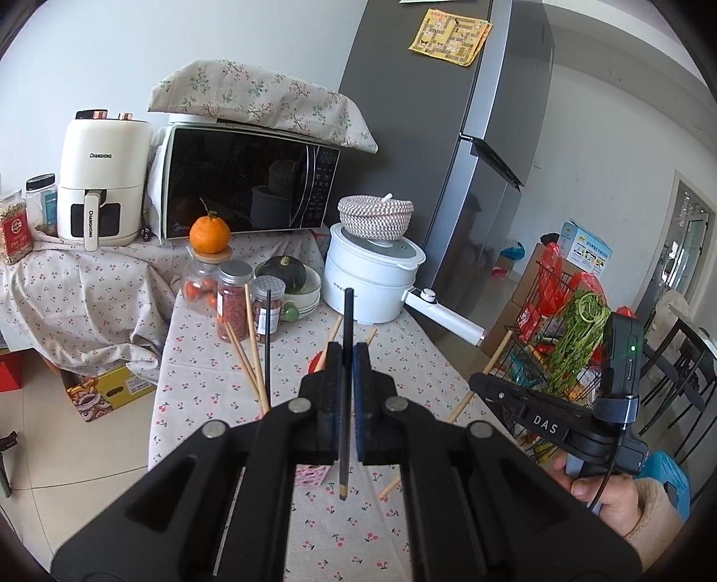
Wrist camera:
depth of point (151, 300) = 0.514 m.
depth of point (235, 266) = 0.442 m.
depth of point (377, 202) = 0.597 m.
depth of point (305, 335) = 0.560 m.
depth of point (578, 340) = 0.361 m.
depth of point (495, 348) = 1.184 m.
